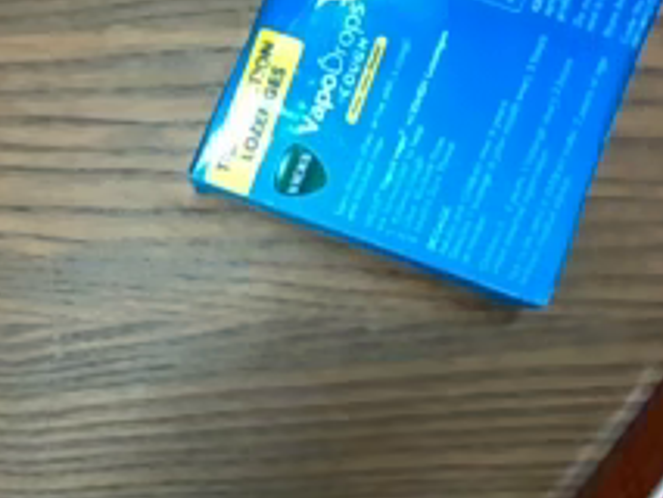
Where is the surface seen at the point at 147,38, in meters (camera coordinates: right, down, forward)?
(-0.046, -0.052, 0.250)

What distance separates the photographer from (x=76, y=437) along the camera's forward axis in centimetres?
24.7

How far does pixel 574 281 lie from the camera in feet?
0.84

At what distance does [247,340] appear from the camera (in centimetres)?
25.0

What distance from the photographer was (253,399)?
250 millimetres

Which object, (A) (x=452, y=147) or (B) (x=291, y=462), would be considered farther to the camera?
(B) (x=291, y=462)

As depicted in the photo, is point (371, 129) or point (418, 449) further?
point (418, 449)

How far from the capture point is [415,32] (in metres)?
0.22

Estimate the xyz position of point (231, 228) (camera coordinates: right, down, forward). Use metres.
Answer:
(-0.025, -0.005, 0.251)

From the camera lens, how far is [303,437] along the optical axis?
25.0 centimetres

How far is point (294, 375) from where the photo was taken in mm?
251

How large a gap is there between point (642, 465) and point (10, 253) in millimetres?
156

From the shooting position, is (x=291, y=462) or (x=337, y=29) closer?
(x=337, y=29)

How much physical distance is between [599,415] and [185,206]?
0.11 meters

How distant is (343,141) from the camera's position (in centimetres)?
22.3

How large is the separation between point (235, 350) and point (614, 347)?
0.09 metres

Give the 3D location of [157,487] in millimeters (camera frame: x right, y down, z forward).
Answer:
(-44, 60, 248)

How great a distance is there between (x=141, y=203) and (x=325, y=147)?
5.4cm

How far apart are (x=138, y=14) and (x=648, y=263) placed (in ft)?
0.45

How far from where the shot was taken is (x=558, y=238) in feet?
0.74

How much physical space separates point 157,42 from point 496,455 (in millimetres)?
131
